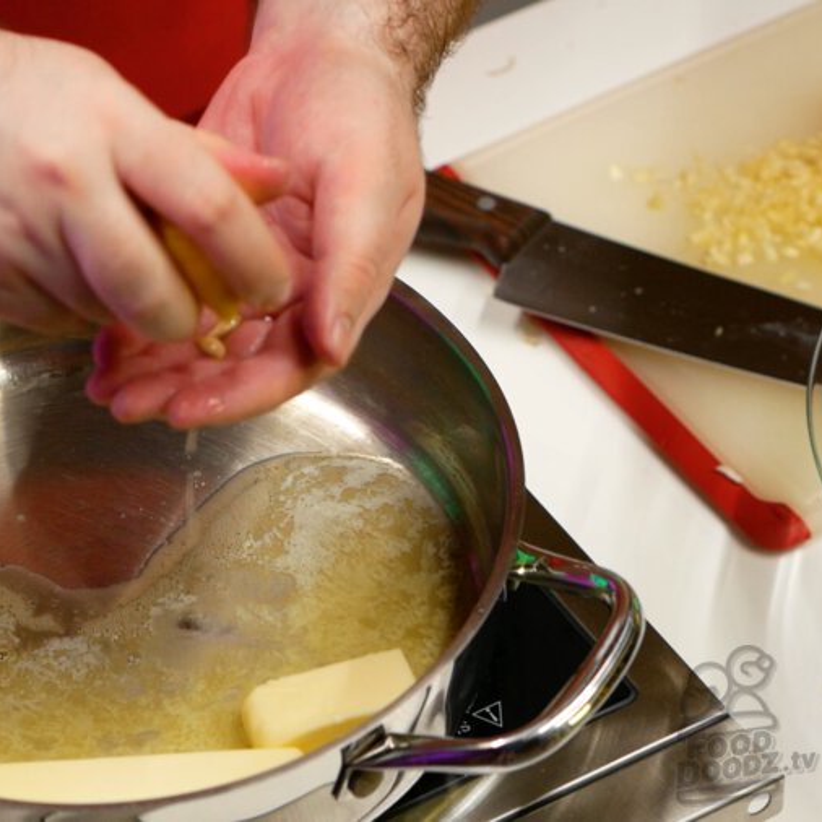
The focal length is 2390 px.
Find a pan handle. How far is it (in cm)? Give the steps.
Position in the image: (559, 709)
Edge pixels: (341, 783), (634, 595)
Span in the image = sqrt((634 - 341)^2 + (783 - 595)^2) = 348 px
Actual span ≈ 10.4 cm
Depth = focal length * actual span / span in the image = 2390 * 10.4 / 348 = 71.4 cm
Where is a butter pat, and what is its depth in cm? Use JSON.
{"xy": [122, 774], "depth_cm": 74.4}
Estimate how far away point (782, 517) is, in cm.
88.2
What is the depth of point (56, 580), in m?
0.849
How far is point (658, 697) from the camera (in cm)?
80.1
